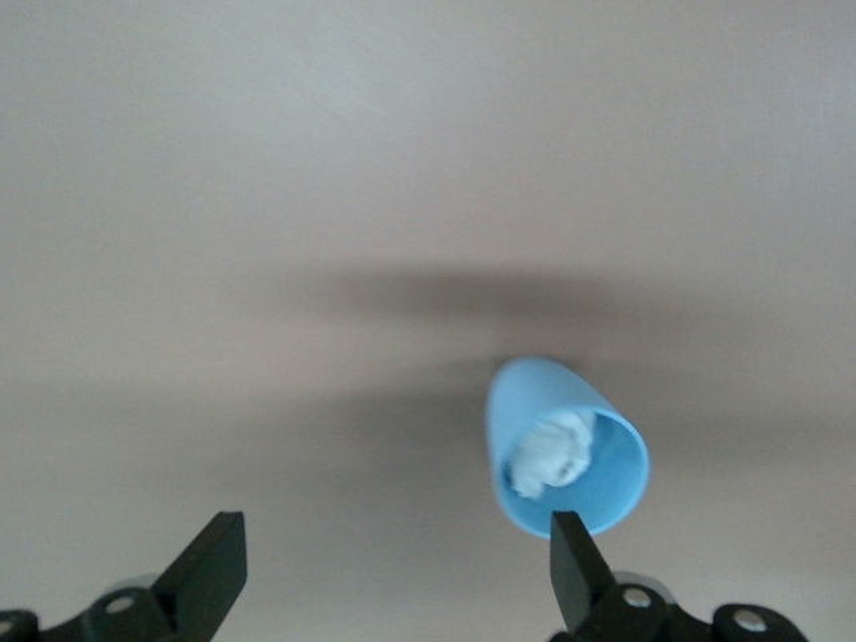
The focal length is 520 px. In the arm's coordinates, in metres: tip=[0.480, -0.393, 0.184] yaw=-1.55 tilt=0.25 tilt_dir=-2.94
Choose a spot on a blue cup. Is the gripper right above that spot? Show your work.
Blue cup: at (532, 388)
Going straight down, the gripper lands at: (403, 326)
Error right in the picture: about 0.075 m
Error up in the picture: about -0.021 m
Picture right, in the arm's axes = (cos(yaw), sin(yaw)) = (cos(-1.55), sin(-1.55)) = (0.021, -1.000)
Picture up, in the arm's axes = (-sin(yaw), cos(yaw)) = (1.000, 0.021)
Move = error right * picture right + error up * picture up = 0.075 * (0.021, -1.000) + (-0.021) * (1.000, 0.021) = (-0.019, -0.075) m
Goal = tip + move = (0.480, -0.393) + (-0.019, -0.075) = (0.461, -0.468) m
Distance to move = sqrt((-0.019)^2 + (-0.075)^2) = 0.077 m
Lined up (within 0.02 m)? 0.077 >= 0.02, so no
